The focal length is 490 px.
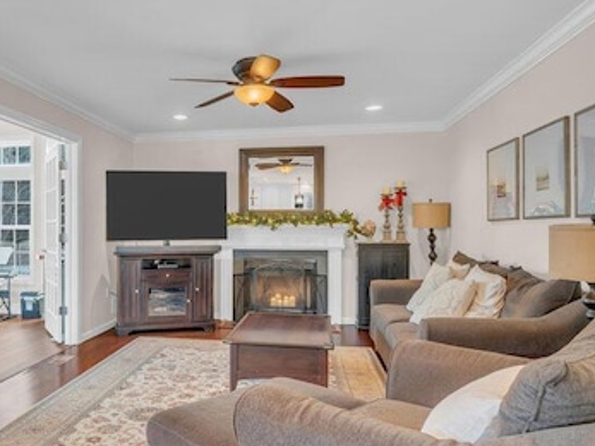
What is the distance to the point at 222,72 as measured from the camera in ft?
12.6

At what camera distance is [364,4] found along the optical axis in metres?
2.82

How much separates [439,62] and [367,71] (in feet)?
1.68

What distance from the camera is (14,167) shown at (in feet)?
20.0

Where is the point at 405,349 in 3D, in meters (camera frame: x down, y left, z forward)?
(0.59, -0.48, 2.40)

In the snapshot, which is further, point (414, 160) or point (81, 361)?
point (414, 160)

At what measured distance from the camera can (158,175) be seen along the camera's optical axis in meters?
5.46

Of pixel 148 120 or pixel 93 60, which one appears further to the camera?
pixel 148 120

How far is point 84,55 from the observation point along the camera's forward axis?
10.7 feet

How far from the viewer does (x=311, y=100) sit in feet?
15.7

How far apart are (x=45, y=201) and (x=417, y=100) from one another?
4131 millimetres

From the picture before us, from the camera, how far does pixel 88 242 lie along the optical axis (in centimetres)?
489

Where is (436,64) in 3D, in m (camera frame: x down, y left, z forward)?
(-1.20, -1.00, 3.97)

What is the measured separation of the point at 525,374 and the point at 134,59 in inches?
125

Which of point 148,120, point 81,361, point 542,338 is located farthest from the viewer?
point 148,120

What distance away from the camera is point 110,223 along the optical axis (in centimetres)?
525

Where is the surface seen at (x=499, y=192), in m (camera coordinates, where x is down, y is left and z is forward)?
(-0.25, -1.62, 4.46)

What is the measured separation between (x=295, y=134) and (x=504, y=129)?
2420mm

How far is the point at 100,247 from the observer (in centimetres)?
525

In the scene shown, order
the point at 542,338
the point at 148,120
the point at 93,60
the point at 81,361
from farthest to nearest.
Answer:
the point at 148,120 > the point at 81,361 > the point at 93,60 > the point at 542,338

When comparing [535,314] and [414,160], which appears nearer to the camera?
[535,314]

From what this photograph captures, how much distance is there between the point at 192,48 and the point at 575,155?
249 cm

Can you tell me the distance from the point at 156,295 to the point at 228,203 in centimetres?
152
